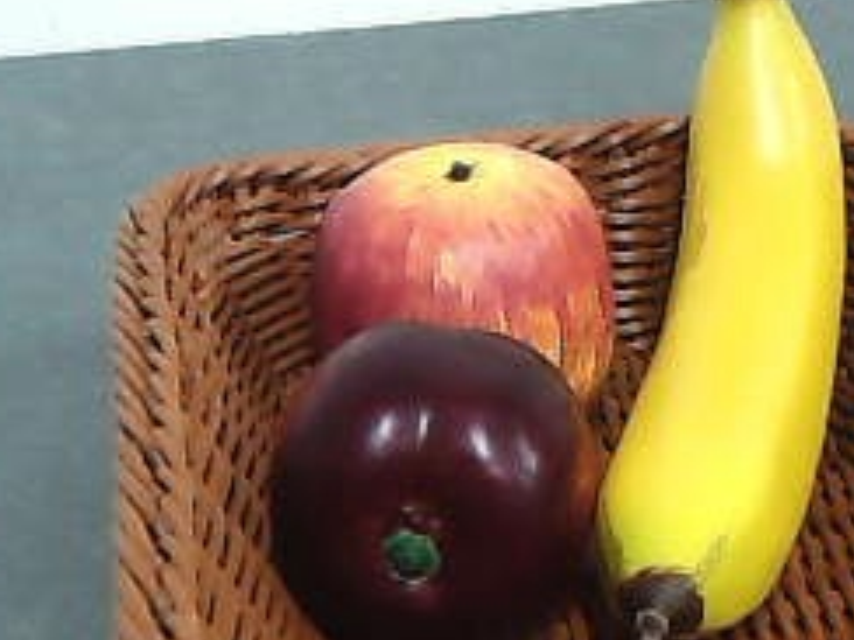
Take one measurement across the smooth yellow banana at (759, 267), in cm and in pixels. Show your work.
Actual span ≈ 3.8 cm
Edge pixels: (677, 252), (846, 283)
Span in the image = √((846 - 677)² + (283 - 252)²) = 172 px
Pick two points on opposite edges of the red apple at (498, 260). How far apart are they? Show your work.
Actual span ≈ 6.7 cm
Edge pixels: (319, 226), (611, 283)
Span in the image = √((611 - 319)² + (283 - 226)²) = 298 px
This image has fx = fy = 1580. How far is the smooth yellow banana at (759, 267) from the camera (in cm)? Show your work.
Distance = focal length · actual span / span in the image = 1580 · 3.8 / 172 = 34.9 cm
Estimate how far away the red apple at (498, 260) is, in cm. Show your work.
Distance = focal length · actual span / span in the image = 1580 · 6.7 / 298 = 35.5 cm
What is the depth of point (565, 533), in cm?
29.5
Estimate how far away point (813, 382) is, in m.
0.332
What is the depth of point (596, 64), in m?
0.653
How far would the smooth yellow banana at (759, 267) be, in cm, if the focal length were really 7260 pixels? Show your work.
Distance = focal length · actual span / span in the image = 7260 · 3.8 / 172 = 160.4 cm
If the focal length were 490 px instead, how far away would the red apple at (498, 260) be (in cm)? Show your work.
Distance = focal length · actual span / span in the image = 490 · 6.7 / 298 = 11.0 cm
